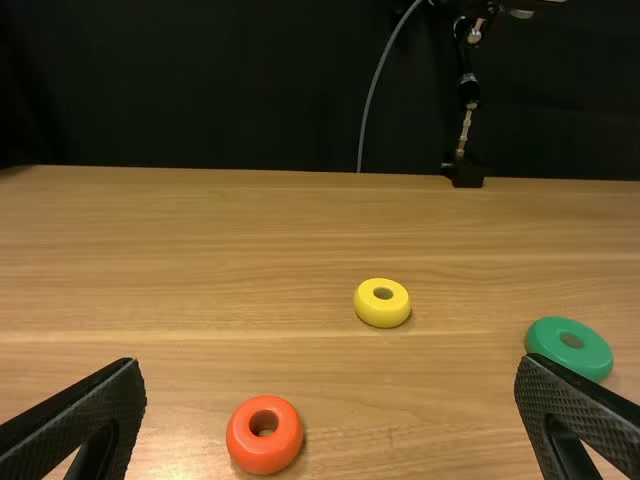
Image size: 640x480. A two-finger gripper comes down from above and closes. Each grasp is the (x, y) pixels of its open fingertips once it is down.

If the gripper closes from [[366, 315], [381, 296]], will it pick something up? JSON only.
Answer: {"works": false, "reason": "too_narrow"}

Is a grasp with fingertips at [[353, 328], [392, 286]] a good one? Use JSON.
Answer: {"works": true}

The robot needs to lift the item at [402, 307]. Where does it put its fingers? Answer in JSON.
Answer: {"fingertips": [[340, 301], [421, 317]]}

